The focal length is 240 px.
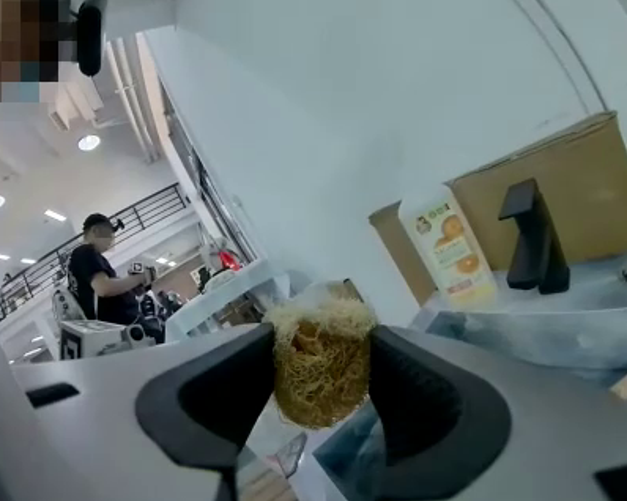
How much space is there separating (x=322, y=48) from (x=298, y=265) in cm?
124.5

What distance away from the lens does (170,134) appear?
4993 millimetres

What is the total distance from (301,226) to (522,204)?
0.99 metres

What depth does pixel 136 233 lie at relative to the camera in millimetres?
5817

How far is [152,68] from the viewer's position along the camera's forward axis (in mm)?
3128

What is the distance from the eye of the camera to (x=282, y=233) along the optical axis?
56.92 inches

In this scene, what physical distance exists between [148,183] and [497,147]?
24.486ft

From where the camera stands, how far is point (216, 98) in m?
1.17

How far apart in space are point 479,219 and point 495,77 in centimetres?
26.1

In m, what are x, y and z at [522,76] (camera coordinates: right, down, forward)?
(0.322, -0.255, 0.227)

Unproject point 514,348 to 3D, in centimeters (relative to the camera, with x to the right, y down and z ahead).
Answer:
(34.3, 18.5, 33.0)

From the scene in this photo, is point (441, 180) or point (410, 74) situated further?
point (441, 180)

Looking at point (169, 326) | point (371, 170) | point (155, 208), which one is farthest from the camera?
point (155, 208)

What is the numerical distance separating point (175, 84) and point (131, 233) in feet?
18.45

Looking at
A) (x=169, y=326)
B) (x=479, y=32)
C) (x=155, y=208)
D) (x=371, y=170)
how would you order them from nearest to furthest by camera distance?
1. (x=479, y=32)
2. (x=371, y=170)
3. (x=169, y=326)
4. (x=155, y=208)

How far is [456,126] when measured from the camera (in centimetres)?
36.4

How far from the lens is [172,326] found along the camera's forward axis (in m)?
1.08

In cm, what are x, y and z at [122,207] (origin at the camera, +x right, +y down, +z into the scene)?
(-512.5, -98.1, 536.4)

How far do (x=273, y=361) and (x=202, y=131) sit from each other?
2.14 meters

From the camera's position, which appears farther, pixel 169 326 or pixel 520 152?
pixel 169 326

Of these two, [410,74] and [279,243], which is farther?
[279,243]

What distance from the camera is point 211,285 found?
1.23m

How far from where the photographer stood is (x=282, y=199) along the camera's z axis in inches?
45.84
